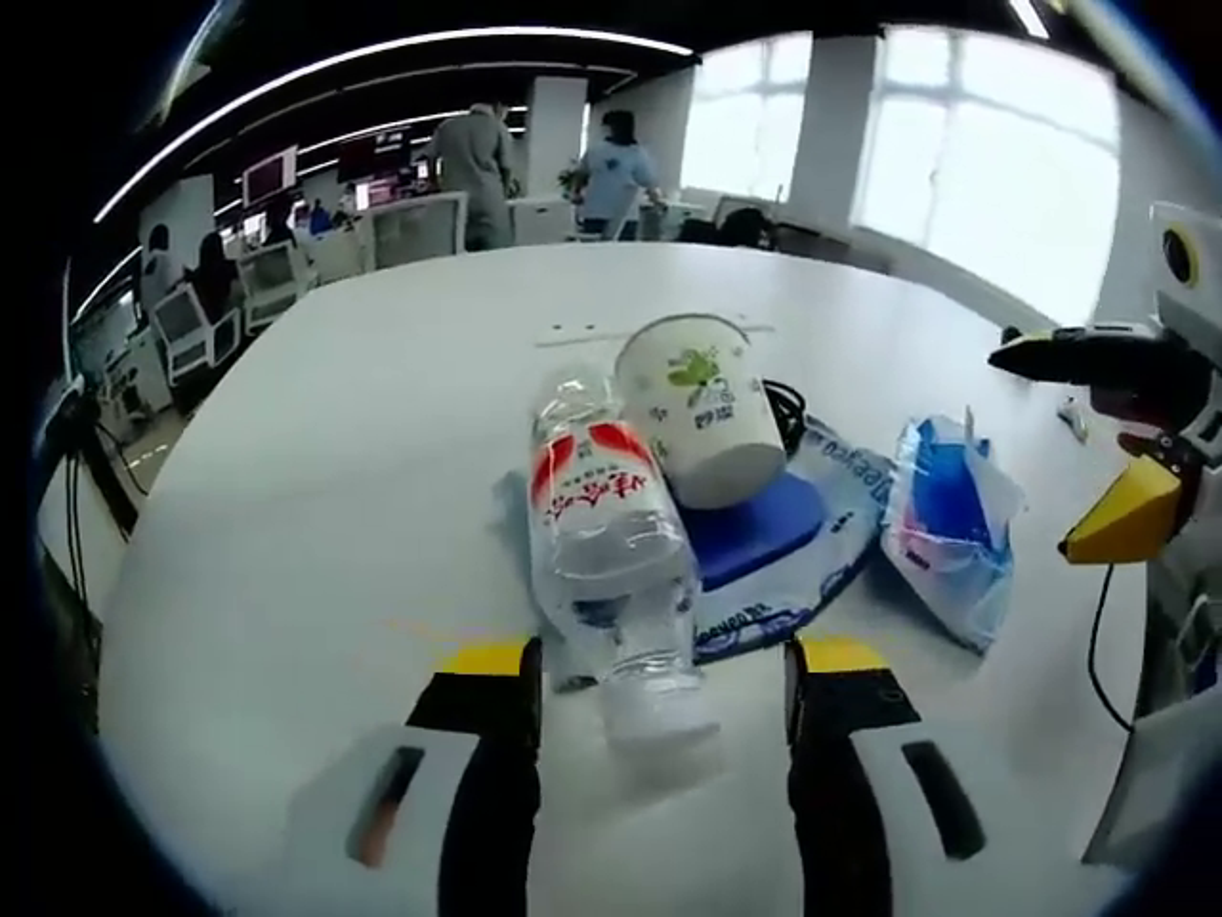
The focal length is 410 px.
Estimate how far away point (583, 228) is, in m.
2.640
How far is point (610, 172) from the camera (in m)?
2.244
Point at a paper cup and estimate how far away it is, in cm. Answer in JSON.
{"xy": [690, 386], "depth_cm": 17.5}
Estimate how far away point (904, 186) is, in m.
1.725
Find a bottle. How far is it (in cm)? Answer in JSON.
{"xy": [613, 562], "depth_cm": 12.3}
